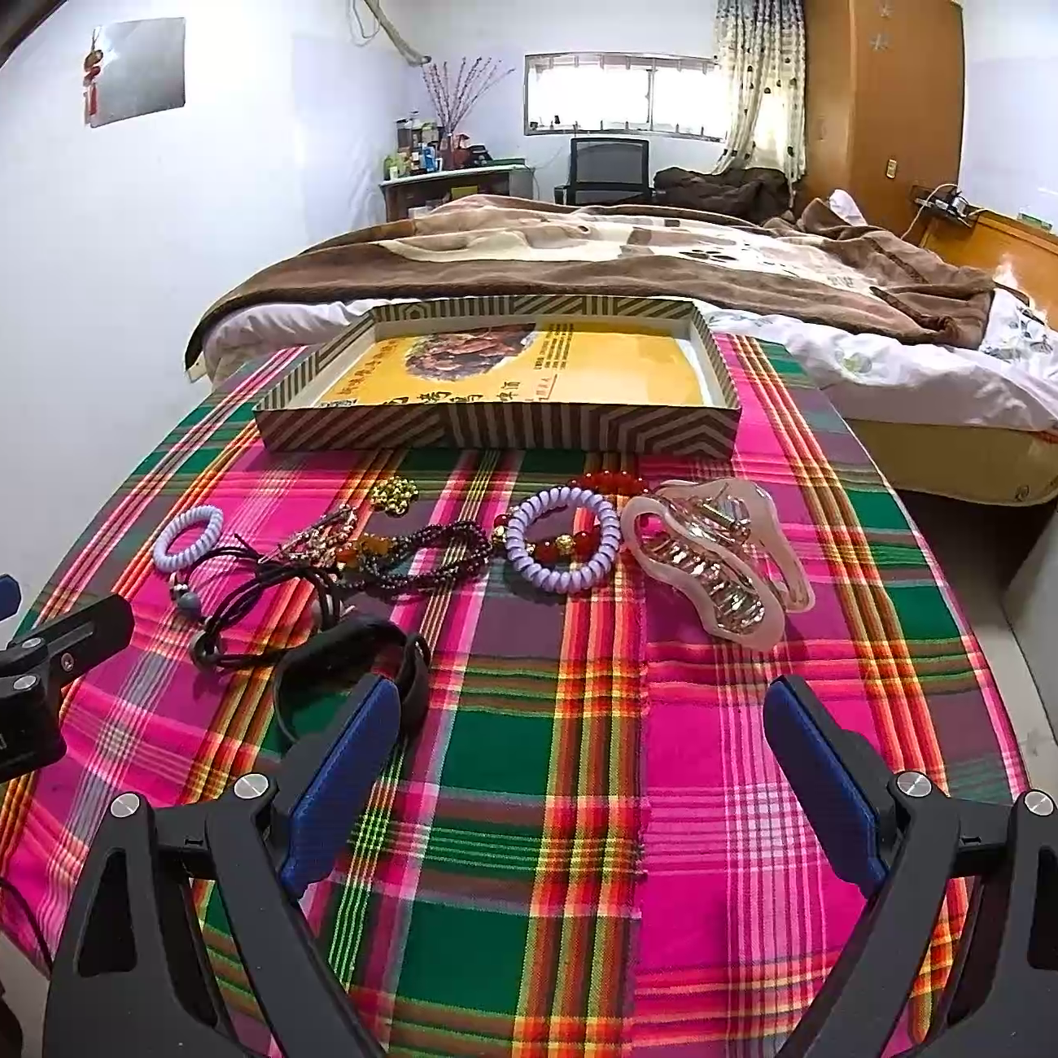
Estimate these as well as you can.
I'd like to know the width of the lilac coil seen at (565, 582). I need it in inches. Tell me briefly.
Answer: About 2.0 inches, judging by the image.
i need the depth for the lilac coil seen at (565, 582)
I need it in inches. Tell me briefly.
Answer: It's 8.4 inches away.
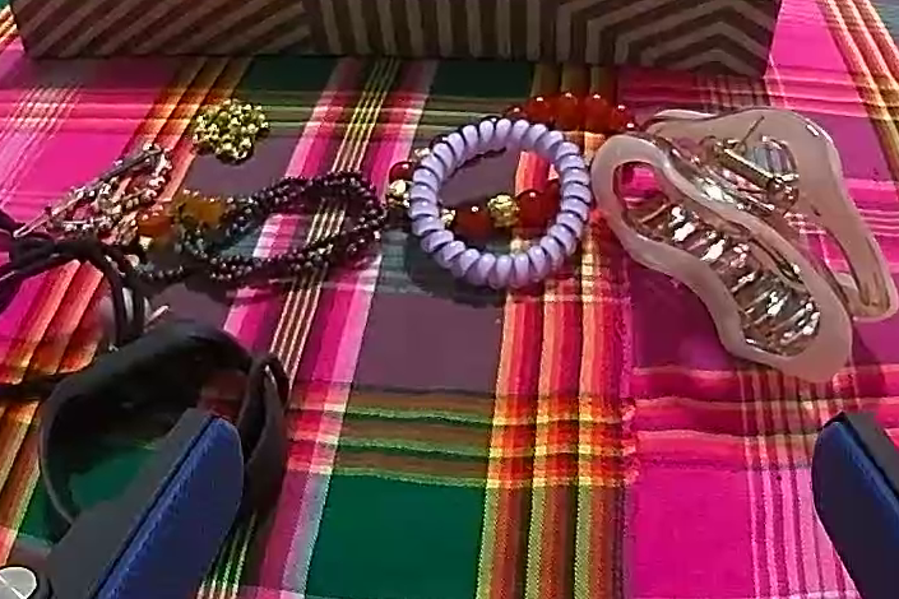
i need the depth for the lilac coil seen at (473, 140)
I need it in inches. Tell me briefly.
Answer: It's 9.1 inches away.
